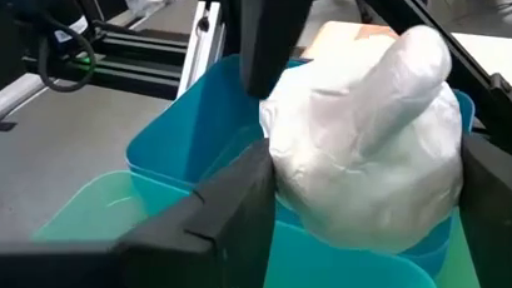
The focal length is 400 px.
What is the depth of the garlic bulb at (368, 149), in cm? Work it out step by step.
Physical size ≈ 5.2 cm
Opposite edges: (346, 48), (392, 253)
Size in the image = sqrt((392 - 346)^2 + (253 - 48)^2) = 210 px
Distance = focal length * physical size / size in the image = 400 * 5.2 / 210 = 9.9 cm
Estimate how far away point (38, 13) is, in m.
0.39
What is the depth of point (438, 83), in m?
0.09
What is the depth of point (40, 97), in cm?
178.4
